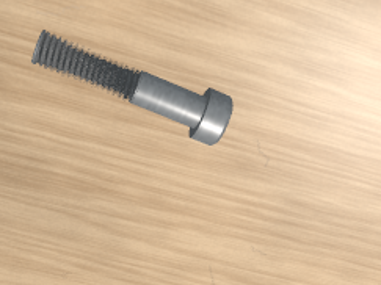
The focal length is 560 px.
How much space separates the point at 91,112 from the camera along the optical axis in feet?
0.45

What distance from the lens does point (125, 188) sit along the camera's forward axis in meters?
0.15

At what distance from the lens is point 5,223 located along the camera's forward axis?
0.16 metres

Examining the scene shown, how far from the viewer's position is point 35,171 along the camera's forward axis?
0.15m

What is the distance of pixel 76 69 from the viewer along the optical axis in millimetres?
123

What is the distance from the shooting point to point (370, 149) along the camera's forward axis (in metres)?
0.14

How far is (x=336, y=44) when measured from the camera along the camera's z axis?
0.422ft

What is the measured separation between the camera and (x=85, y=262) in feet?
0.54
